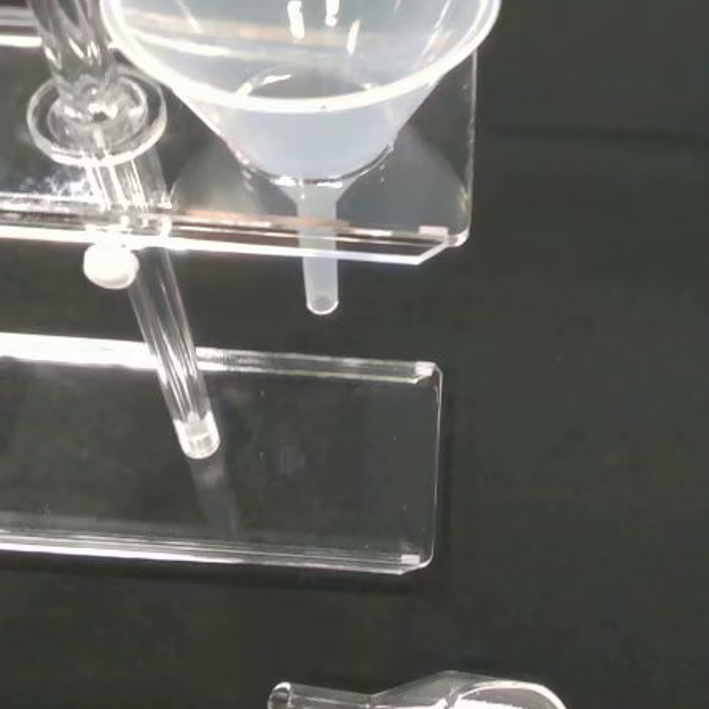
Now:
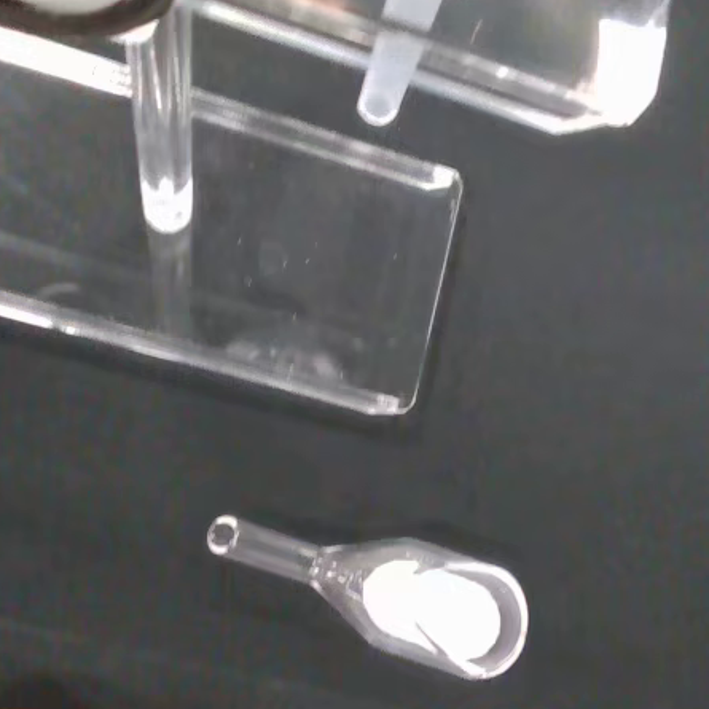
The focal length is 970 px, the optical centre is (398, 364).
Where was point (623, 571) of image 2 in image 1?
[659, 672]
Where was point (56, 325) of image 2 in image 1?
[122, 553]
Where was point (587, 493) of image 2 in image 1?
[607, 607]
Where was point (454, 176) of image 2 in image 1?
[433, 366]
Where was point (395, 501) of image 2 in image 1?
[434, 646]
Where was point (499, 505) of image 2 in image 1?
[529, 633]
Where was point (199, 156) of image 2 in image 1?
[220, 395]
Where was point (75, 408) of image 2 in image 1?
[145, 618]
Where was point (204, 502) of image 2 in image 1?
[263, 676]
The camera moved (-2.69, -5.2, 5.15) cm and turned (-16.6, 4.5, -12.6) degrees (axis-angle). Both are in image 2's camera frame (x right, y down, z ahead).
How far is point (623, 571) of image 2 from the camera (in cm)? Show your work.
Same point in image 1: (659, 672)
Lens distortion: small
Corrected for the turn = (659, 672) rotated by (16.6, -4.5, 12.6) degrees = (529, 418)
Disparity in y = 418 - 571 = -153 px
Pixels from centre = 418 - 364 = 54 px
Depth = (focal length · move down - pixels from centre · move ahead) / disparity = (970 · (-5.2) - 54 · 5.15) / (-153) = (-5044 - 278.1) / (-153) = -5322.1 / (-153) = 34.8 cm
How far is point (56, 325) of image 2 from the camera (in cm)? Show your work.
Same point in image 1: (122, 553)
Lens distortion: small
Corrected for the turn = (122, 553) rotated by (16.6, -4.5, 12.6) degrees = (35, 198)
Disparity in y = 198 - 325 = -127 px
Pixels from centre = 198 - 364 = -166 px
Depth = (focal length · move down - pixels from centre · move ahead) / disparity = (970 · (-5.2) - (-166) · 5.15) / (-127) = (-5044 - (-854.9)) / (-127) = -4189.1 / (-127) = 33.0 cm
